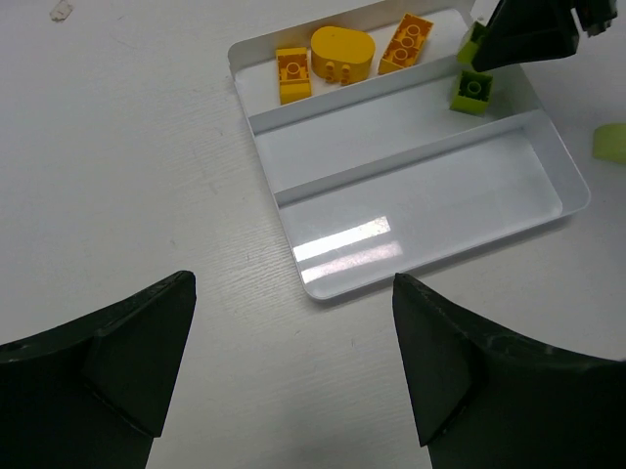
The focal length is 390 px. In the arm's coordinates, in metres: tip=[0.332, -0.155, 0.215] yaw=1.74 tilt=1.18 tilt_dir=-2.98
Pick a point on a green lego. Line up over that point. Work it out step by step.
Green lego: pixel (609, 137)
Spot straight below the gripper: (298, 322)
Offset right in the picture ≈ 0.303 m
Offset up in the picture ≈ 0.174 m
Picture right, in the arm's axes = (cos(yaw), sin(yaw)) = (cos(1.74), sin(1.74)) = (-0.168, 0.986)
Picture up, in the arm's axes = (-sin(yaw), cos(yaw)) = (-0.986, -0.168)
Move = offset right · picture right + offset up · picture up = 0.303 · (-0.168, 0.986) + 0.174 · (-0.986, -0.168) = (-0.222, 0.270) m
Target = tip + move = (0.332, -0.155) + (-0.222, 0.270) = (0.110, 0.115) m
Distance to move = √((-0.222)² + 0.270²) = 0.350 m
Lined up already (within 0.02 m)? 0.350 ≥ 0.02, so no
